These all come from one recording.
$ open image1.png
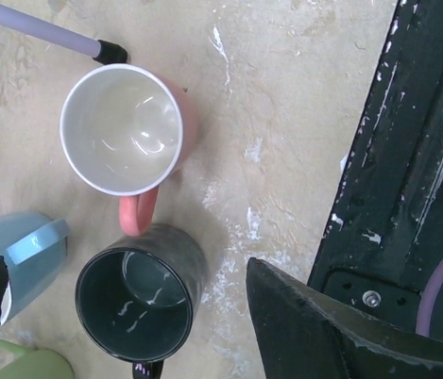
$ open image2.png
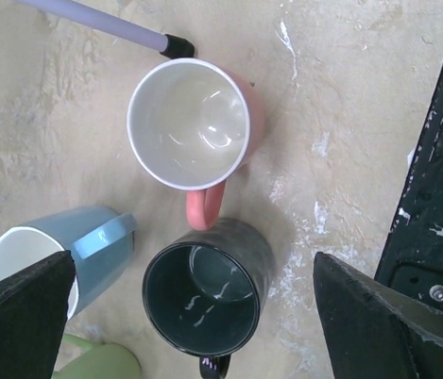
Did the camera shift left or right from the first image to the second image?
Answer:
left
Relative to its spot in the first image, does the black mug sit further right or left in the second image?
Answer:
right
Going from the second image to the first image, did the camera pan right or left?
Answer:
right
